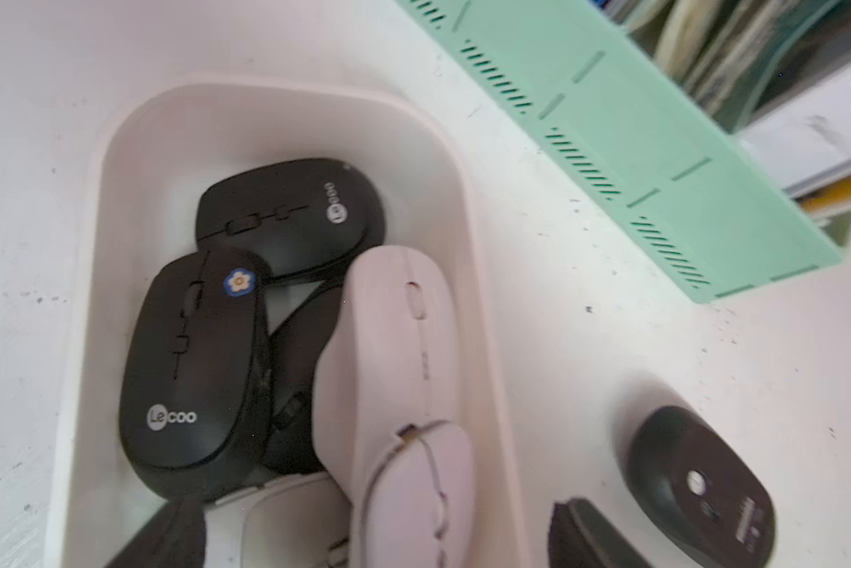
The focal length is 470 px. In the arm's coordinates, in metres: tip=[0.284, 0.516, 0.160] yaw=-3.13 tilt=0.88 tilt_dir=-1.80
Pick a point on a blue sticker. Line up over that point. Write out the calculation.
Blue sticker: pixel (239, 284)
Spot straight below the gripper: (313, 493)
Error right in the picture ≈ -0.039 m
Error up in the picture ≈ 0.078 m
Picture right, in the arm's axes = (cos(yaw), sin(yaw)) = (cos(-3.13), sin(-3.13)) = (-1.000, -0.012)
Picture up, in the arm's axes = (-sin(yaw), cos(yaw)) = (0.012, -1.000)
Move = error right * picture right + error up * picture up = -0.039 * (-1.000, -0.012) + 0.078 * (0.012, -1.000) = (0.040, -0.078) m
Goal = tip + move = (0.284, 0.516) + (0.040, -0.078) = (0.324, 0.438) m
Distance to move = sqrt(0.040^2 + (-0.078)^2) = 0.088 m
Lined up to begin with (within 0.02 m)? 0.088 >= 0.02, so no
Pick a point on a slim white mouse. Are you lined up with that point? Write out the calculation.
Slim white mouse: pixel (384, 384)
Spot straight below the gripper: (313, 493)
Error right in the picture ≈ 0.021 m
Error up in the picture ≈ 0.038 m
Picture right, in the arm's axes = (cos(yaw), sin(yaw)) = (cos(-3.13), sin(-3.13)) = (-1.000, -0.012)
Picture up, in the arm's axes = (-sin(yaw), cos(yaw)) = (0.012, -1.000)
Move = error right * picture right + error up * picture up = 0.021 * (-1.000, -0.012) + 0.038 * (0.012, -1.000) = (-0.021, -0.038) m
Goal = tip + move = (0.284, 0.516) + (-0.021, -0.038) = (0.263, 0.478) m
Distance to move = sqrt((-0.021)^2 + (-0.038)^2) = 0.043 m
Lined up (within 0.02 m)? 0.043 >= 0.02, so no
